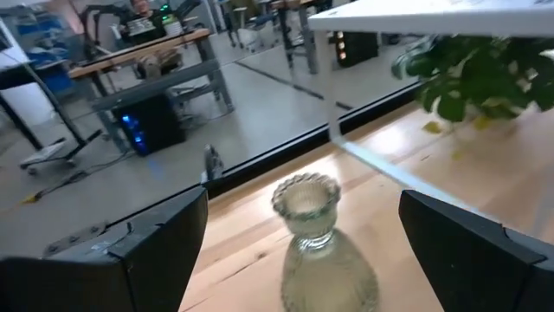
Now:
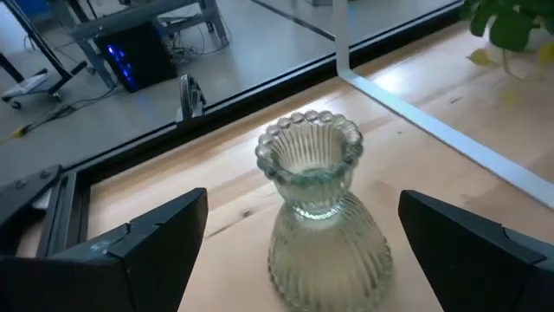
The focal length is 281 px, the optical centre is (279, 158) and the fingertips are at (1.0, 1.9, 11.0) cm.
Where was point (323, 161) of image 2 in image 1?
[316, 205]
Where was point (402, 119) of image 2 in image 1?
[383, 174]
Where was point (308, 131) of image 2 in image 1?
[305, 187]
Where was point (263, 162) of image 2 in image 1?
[277, 207]
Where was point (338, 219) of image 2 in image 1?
[333, 248]
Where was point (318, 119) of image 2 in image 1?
[312, 178]
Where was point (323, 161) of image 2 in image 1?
[315, 206]
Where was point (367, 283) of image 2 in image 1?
[358, 303]
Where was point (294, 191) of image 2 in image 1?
[298, 225]
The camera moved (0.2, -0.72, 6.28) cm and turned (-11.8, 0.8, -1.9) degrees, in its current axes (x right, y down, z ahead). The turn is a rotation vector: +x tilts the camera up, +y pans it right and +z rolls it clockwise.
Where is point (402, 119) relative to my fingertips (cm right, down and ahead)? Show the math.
In image 1: (383, 174)
Lens distortion: small
Corrected for the turn = (383, 174) rotated by (11.8, -0.8, 1.9) degrees = (380, 119)
Shift in x = 380 − 402 = -22 px
Pixels from centre = 380 − 279 = 101 px
Depth = (focal length × move right − pixels from centre × move ahead) / shift = (281 × 0.2 − 101 × 6.28) / (-22) = (56.2 − 634.28) / (-22) = -578.08 / (-22) = 26.3 cm
Right of the camera = (x − centre x) × depth / focal length = (402 − 279) × 26.3 / 281 = 11.5 cm
Down from the camera = (y − centre y) × depth / focal length = (119 − 158) × 26.3 / 281 = -3.7 cm
Offset = (right, down, depth) − fingertips = (11.5, -3.7, 26.3) − (1.0, 1.9, 11.0) = (10.5, -5.6, 15.3) cm
Between the fingers? no
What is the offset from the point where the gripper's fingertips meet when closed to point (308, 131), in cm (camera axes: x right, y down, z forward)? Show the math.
In image 1: (305, 187)
Lens distortion: small
Corrected for the turn = (305, 187) rotated by (11.8, -0.8, 1.9) degrees = (301, 130)
Shift in x = 301 − 308 = -7 px, too small to triangulate
Depth ≈ 12.0 cm
Right of the camera = (x − centre x) × depth / focal length = (308 − 279) × 12.0 / 281 = 1.2 cm
Down from the camera = (y − centre y) × depth / focal length = (131 − 158) × 12.0 / 281 = -1.2 cm
Offset = (right, down, depth) − fingertips = (1.2, -1.2, 12.0) − (1.0, 1.9, 11.0) = (0.2, -3.1, 1.0) cm
Between the fingers? no
